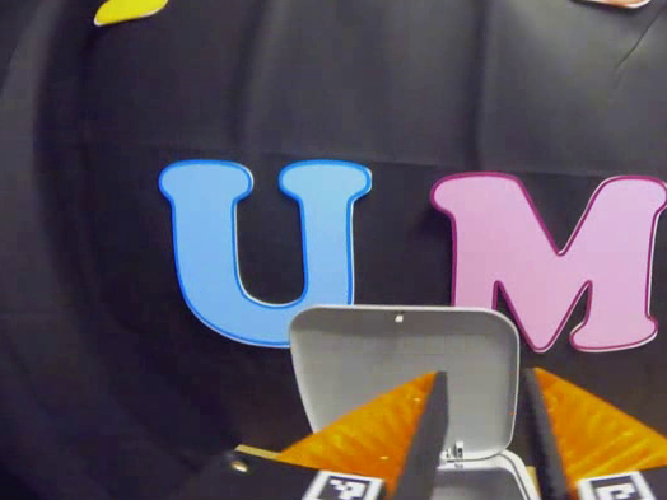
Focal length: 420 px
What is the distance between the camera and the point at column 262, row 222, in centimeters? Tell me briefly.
The depth is 60.1 cm.
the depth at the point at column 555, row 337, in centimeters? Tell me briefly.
Roughly 51.7 cm from the viewpoint.
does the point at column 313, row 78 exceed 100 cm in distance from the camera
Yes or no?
no
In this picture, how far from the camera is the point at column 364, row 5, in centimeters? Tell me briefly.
Approximately 55.0 cm.
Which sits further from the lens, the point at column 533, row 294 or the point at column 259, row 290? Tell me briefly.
It would be the point at column 259, row 290.
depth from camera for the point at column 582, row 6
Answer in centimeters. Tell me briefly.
Maybe 45.7 cm.
